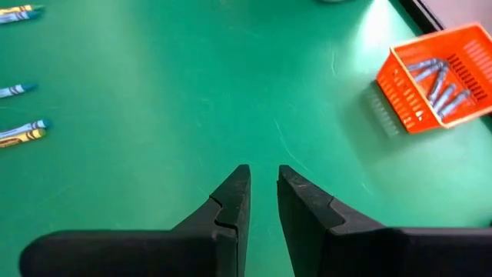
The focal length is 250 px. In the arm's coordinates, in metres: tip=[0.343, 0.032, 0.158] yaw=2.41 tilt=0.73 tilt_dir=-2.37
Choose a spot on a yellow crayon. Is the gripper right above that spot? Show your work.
Yellow crayon: pixel (29, 135)
Going straight down, the gripper lands at: (242, 212)
Error right in the image ≈ -0.223 m
Error up in the image ≈ 0.070 m
Image right, in the arm's axes = (cos(yaw), sin(yaw)) = (cos(2.41), sin(2.41)) = (-0.744, 0.668)
Image up, in the arm's axes = (-sin(yaw), cos(yaw)) = (-0.668, -0.744)
Move = error right * image right + error up * image up = -0.223 * (-0.744, 0.668) + 0.070 * (-0.668, -0.744) = (0.119, -0.201) m
Goal = tip + move = (0.343, 0.032) + (0.119, -0.201) = (0.462, -0.169) m
Distance to move = sqrt(0.119^2 + (-0.201)^2) = 0.234 m
Lined up (within 0.02 m)? 0.234 >= 0.02, so no
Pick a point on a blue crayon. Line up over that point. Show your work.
Blue crayon: pixel (40, 124)
Going straight down, the gripper lands at: (242, 212)
Error right in the image ≈ -0.214 m
Error up in the image ≈ 0.083 m
Image right, in the arm's axes = (cos(yaw), sin(yaw)) = (cos(2.41), sin(2.41)) = (-0.744, 0.668)
Image up, in the arm's axes = (-sin(yaw), cos(yaw)) = (-0.668, -0.744)
Move = error right * image right + error up * image up = -0.214 * (-0.744, 0.668) + 0.083 * (-0.668, -0.744) = (0.104, -0.205) m
Goal = tip + move = (0.343, 0.032) + (0.104, -0.205) = (0.447, -0.173) m
Distance to move = sqrt(0.104^2 + (-0.205)^2) = 0.230 m
Lined up before the move (within 0.02 m)? 0.230 >= 0.02, so no
